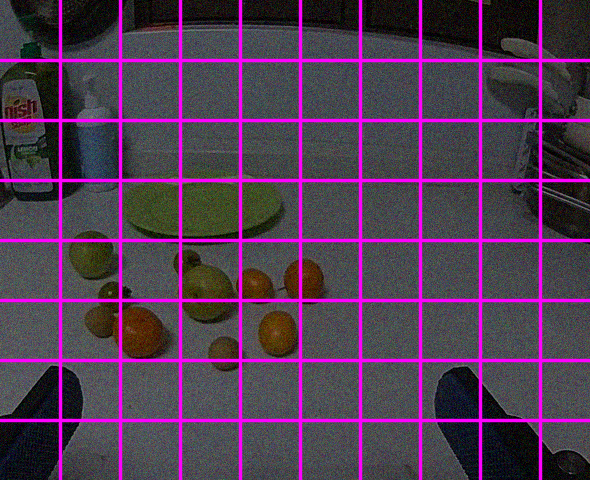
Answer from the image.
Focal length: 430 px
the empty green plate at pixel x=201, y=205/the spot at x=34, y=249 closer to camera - the spot at x=34, y=249
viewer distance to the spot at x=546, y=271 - 50.6 cm
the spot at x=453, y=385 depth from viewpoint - 10.2 cm
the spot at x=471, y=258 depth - 52.3 cm
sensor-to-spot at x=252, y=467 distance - 25.3 cm
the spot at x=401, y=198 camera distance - 67.9 cm
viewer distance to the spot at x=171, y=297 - 41.2 cm
